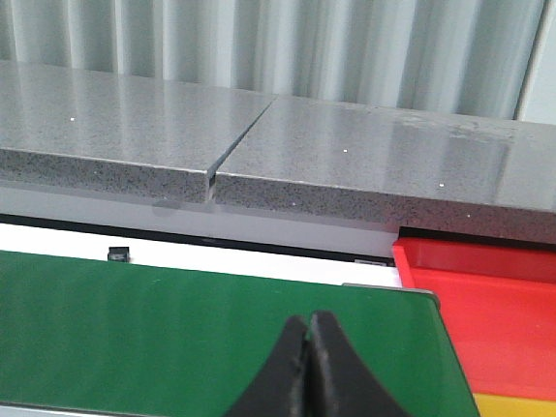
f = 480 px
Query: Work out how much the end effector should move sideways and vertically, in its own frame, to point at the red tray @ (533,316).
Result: right 22.6 cm; down 19.4 cm
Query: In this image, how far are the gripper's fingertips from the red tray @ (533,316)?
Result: 44.5 cm
